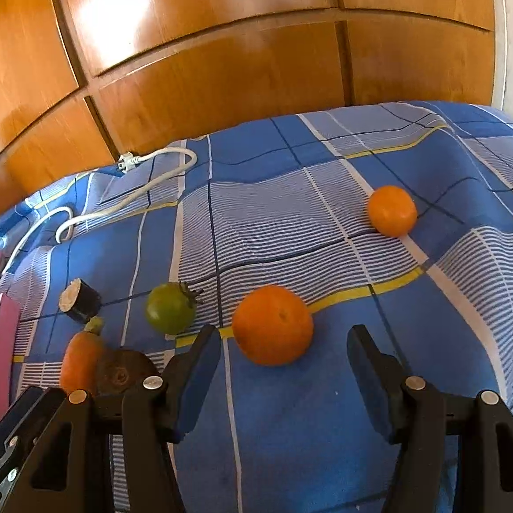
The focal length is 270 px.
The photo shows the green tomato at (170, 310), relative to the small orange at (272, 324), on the left.
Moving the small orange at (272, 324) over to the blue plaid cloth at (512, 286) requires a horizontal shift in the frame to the right.
